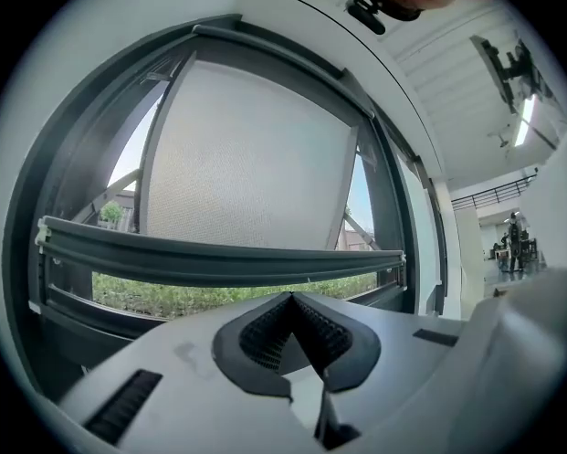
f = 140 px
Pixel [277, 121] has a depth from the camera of 45.3 cm.
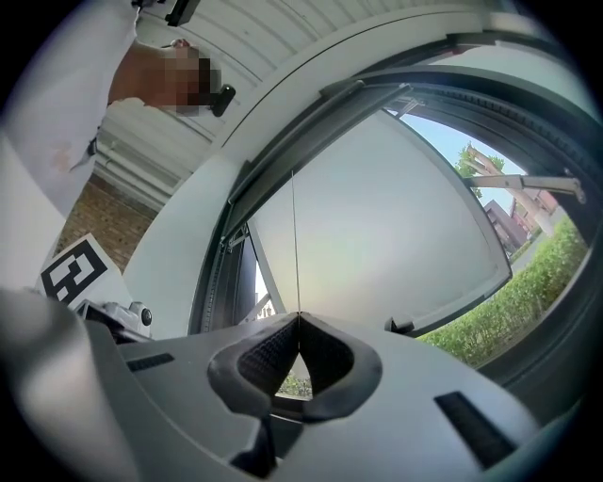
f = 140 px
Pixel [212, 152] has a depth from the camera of 114.3 cm.
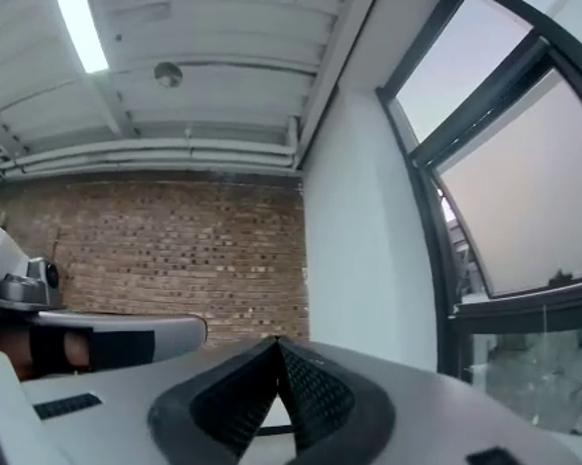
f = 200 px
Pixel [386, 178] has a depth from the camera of 96.2 cm.
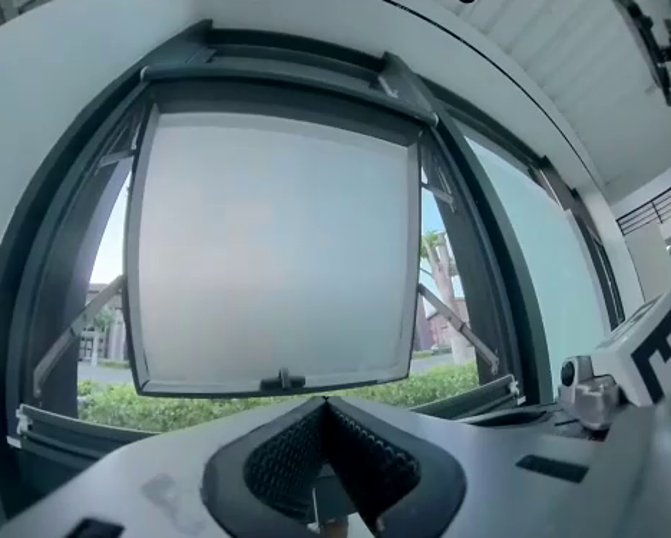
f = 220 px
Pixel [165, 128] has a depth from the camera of 44.9 cm.
